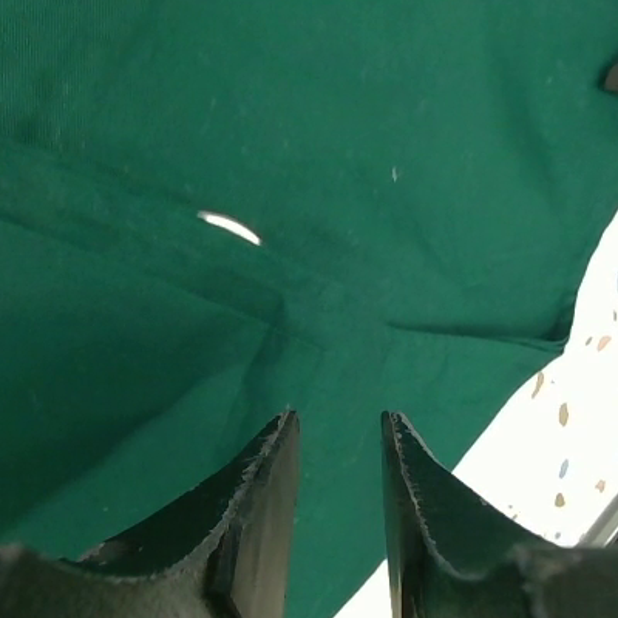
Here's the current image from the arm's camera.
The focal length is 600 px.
<question>is the small pale glint at 229,224 left or right of the drape at 336,129 in this picture?</question>
<answer>left</answer>
<question>Direction in the image for moving the small pale glint at 229,224 to the drape at 336,129? Answer up or down.</question>
<answer>up</answer>
